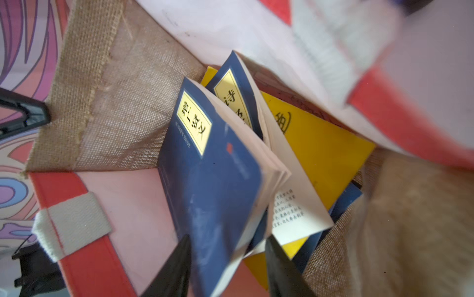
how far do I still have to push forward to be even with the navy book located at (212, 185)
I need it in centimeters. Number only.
3.3
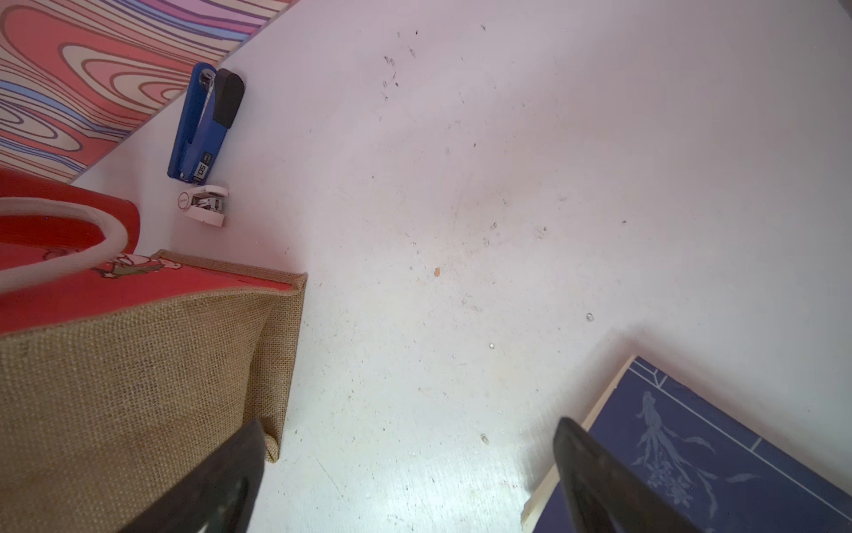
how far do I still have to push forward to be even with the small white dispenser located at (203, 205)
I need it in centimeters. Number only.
31.7
